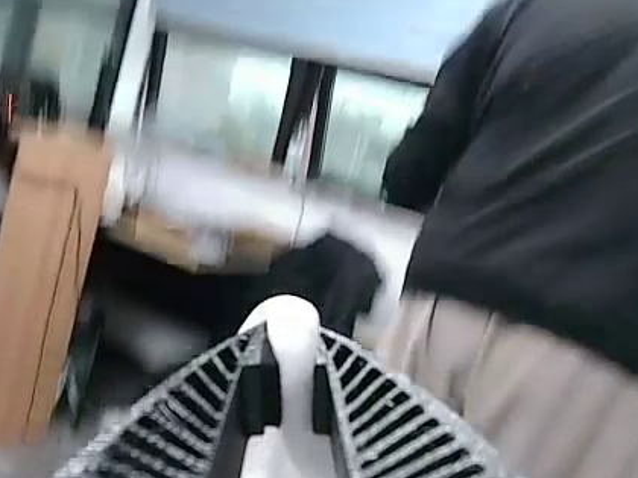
Pixel (480, 138) is at a depth of 0.82 meters.
Between pixel (471, 270) and pixel (204, 82), the lens is nearest to pixel (471, 270).
Between pixel (603, 32) and pixel (181, 102), the more distant from the lens is pixel (181, 102).
